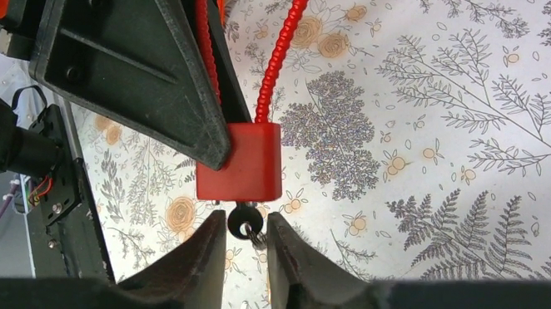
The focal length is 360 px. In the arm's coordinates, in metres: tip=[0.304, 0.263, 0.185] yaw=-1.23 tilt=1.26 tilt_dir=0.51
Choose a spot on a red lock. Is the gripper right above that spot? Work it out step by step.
Red lock: at (245, 181)
Spot straight below the gripper: (246, 219)
Gap right in the image ≈ 0.007 m
Gap up in the image ≈ 0.011 m
Image right, in the arm's axes = (cos(yaw), sin(yaw)) = (cos(-1.23), sin(-1.23)) = (0.334, -0.942)
Image up, in the arm's axes = (-sin(yaw), cos(yaw)) = (0.942, 0.334)
Move = gap right × image right + gap up × image up = 0.007 × (0.334, -0.942) + 0.011 × (0.942, 0.334) = (0.013, -0.003) m
Goal = tip + move = (0.304, 0.263) + (0.013, -0.003) = (0.317, 0.260) m
Distance to move = √(0.013² + (-0.003)²) = 0.013 m
Lined up (within 0.02 m)? 0.013 < 0.02, so yes
